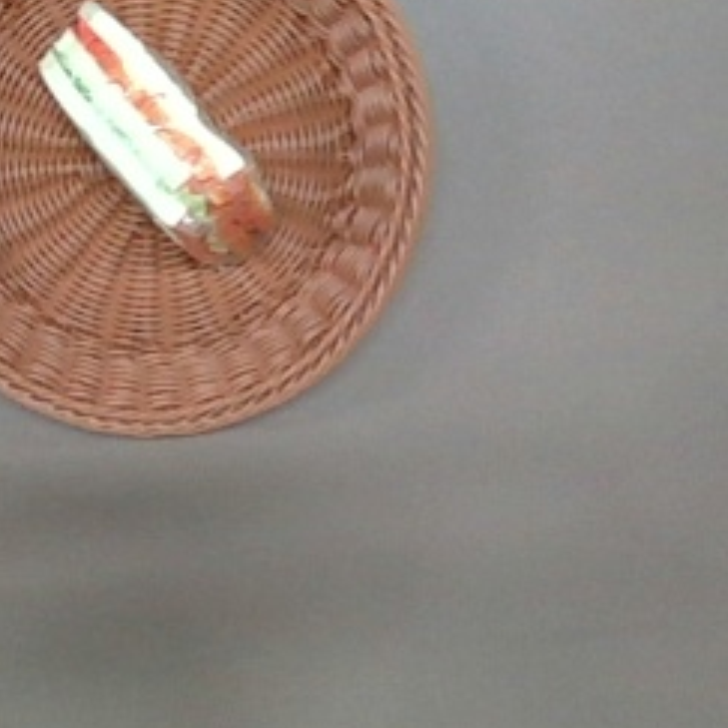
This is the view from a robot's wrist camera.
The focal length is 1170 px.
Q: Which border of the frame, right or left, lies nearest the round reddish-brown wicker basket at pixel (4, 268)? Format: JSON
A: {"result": "left"}
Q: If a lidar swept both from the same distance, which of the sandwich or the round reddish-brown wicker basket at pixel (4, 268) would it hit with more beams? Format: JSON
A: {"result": "the round reddish-brown wicker basket"}
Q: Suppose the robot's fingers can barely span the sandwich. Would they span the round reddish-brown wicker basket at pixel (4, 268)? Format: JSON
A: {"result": "no"}
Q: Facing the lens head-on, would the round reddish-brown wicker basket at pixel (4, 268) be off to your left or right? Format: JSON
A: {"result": "right"}
